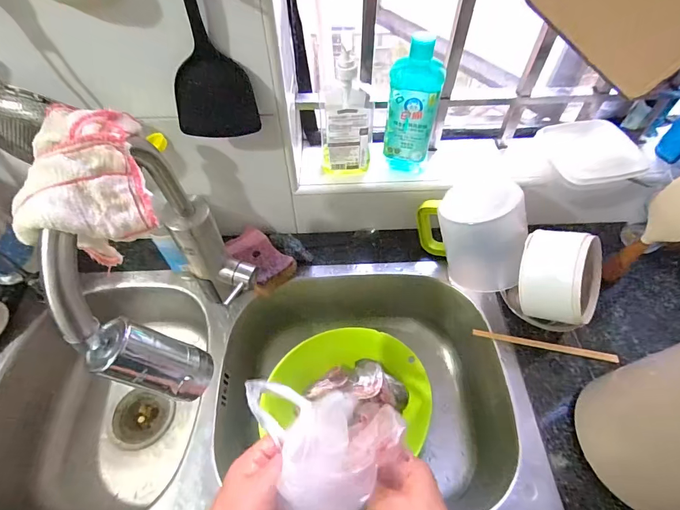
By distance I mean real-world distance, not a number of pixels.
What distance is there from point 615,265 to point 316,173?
19.51 inches

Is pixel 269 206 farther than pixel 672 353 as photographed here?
Yes

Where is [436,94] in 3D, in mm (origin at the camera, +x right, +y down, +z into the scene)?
(133, -222, 511)

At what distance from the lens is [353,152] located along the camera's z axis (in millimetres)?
587

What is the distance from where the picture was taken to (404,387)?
628 millimetres

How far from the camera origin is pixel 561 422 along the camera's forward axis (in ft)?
1.616

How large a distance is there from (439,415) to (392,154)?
0.460 m

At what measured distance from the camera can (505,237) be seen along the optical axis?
0.540 m

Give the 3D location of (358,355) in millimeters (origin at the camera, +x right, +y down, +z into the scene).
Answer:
(33, 182, 673)

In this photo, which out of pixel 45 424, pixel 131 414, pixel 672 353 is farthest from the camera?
pixel 131 414

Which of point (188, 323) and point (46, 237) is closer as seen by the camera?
point (46, 237)

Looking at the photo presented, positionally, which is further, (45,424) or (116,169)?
(45,424)

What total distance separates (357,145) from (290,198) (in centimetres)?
13.9

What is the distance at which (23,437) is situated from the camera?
0.557 meters

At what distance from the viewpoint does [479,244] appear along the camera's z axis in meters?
0.567

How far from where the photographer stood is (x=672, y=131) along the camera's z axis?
611 millimetres

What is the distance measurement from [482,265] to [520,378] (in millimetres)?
173

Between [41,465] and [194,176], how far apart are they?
0.501 metres

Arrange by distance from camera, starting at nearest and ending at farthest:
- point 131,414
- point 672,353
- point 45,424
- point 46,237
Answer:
point 46,237 → point 672,353 → point 45,424 → point 131,414

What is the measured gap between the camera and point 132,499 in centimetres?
56.3

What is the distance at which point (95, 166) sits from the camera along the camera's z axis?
250 mm

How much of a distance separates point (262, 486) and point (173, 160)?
0.445m

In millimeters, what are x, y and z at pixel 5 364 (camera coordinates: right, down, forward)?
(-501, 164, 554)
